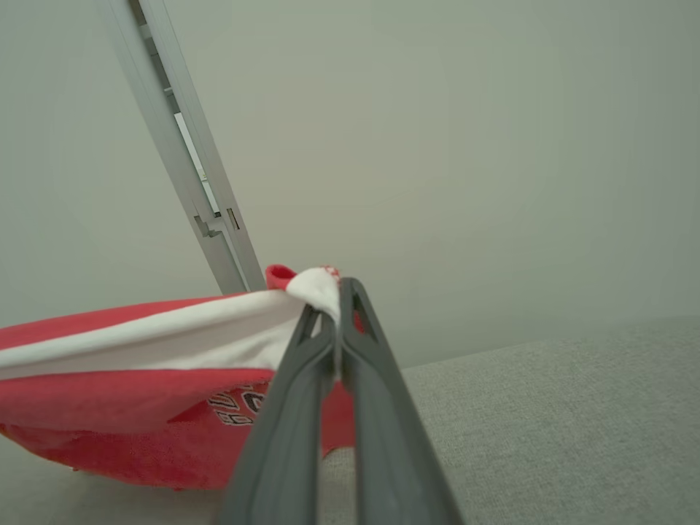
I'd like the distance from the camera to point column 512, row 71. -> 485 millimetres
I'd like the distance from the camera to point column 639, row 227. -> 581 millimetres
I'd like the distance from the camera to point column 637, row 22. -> 467 millimetres
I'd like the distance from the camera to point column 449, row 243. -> 579 millimetres
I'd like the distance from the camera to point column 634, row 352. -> 324 millimetres
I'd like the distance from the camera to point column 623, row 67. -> 489 millimetres
